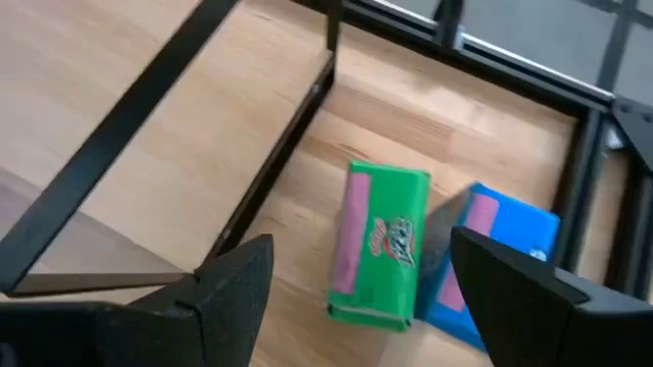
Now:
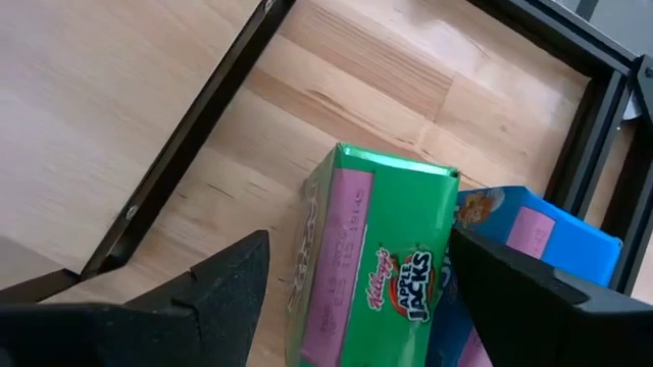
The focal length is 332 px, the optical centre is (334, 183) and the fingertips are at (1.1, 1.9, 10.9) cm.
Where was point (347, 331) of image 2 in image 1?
[358, 269]
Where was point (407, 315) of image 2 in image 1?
[397, 258]
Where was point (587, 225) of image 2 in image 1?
[533, 207]
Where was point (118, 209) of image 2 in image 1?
[220, 230]
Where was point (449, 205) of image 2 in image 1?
[423, 193]
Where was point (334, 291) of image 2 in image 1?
[349, 245]
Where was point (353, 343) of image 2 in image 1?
[363, 278]
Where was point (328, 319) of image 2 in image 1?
[346, 264]
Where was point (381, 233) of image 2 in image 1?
[377, 210]
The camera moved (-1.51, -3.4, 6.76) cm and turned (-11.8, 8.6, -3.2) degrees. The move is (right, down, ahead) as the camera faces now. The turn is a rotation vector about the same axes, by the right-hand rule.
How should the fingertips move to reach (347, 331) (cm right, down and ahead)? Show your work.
In image 1: (358, 269)
Lens distortion: small
Corrected for the turn = (358, 269) rotated by (11.8, -8.6, 3.2) degrees = (305, 199)
Parallax in y = 199 - 331 = -132 px
Pixels from centre = 199 - 183 = 16 px
Depth = (focal length × move down - pixels from centre × move ahead) / parallax = (332 × (-3.4) - 16 × 6.76) / (-132) = (-1128.8 - 108.16) / (-132) = -1236.96 / (-132) = 9.4 cm
Right of the camera = (x - centre x) × depth / focal length = (347 - 334) × 9.4 / 332 = 0.4 cm
Down from the camera = (y - centre y) × depth / focal length = (331 - 183) × 9.4 / 332 = 4.2 cm
Offset = (right, down, depth) - fingertips = (0.4, 4.2, 9.4) - (1.1, 1.9, 10.9) = (-0.7, 2.3, -1.5) cm
Between the fingers? maybe
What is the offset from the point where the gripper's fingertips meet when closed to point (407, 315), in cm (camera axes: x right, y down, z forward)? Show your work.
In image 1: (397, 258)
Lens distortion: small
Corrected for the turn = (397, 258) rotated by (11.8, -8.6, 3.2) degrees = (343, 190)
Parallax in y = 190 - 315 = -125 px
Pixels from centre = 190 - 183 = 7 px
Depth = (focal length × move down - pixels from centre × move ahead) / parallax = (332 × (-3.4) - 7 × 6.76) / (-125) = (-1128.8 - 47.32) / (-125) = -1176.12 / (-125) = 9.4 cm
Right of the camera = (x - centre x) × depth / focal length = (407 - 334) × 9.4 / 332 = 2.1 cm
Down from the camera = (y - centre y) × depth / focal length = (315 - 183) × 9.4 / 332 = 3.7 cm
Offset = (right, down, depth) - fingertips = (2.1, 3.7, 9.4) - (1.1, 1.9, 10.9) = (1.0, 1.8, -1.5) cm
Between the fingers? maybe
